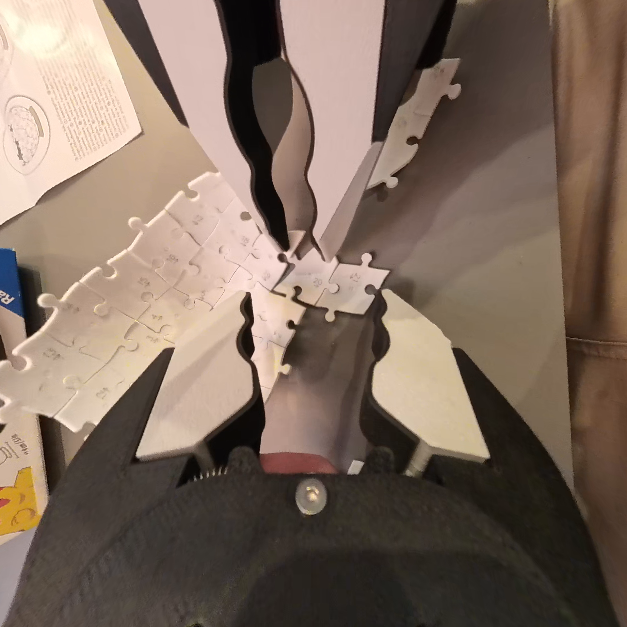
Question: Verify: the spot at column 172, row 200 has smaller depth from the camera than the spot at column 500, row 440. (Y/N)
Answer: N

Question: Is the spot at column 14, row 508 less than 40 cm from the camera? (Y/N)
Answer: Y

Question: What's the range from the camera to the spot at column 606, row 316?
Answer: 12.8 cm

Question: For this photo, is the spot at column 188, row 358 or the spot at column 52, row 231 closer to the camera?
Answer: the spot at column 188, row 358

Question: Let me know the depth of the spot at column 546, row 110.
Answer: 12.2 cm

